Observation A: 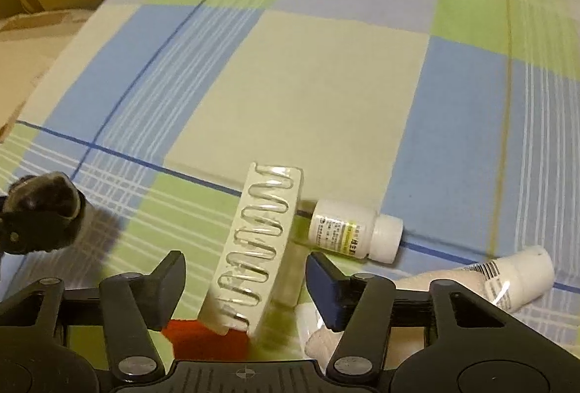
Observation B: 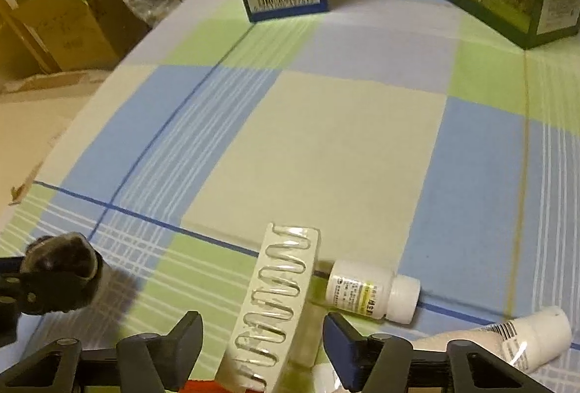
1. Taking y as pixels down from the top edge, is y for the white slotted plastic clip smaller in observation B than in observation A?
no
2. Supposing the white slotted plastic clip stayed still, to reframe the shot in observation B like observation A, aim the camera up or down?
down
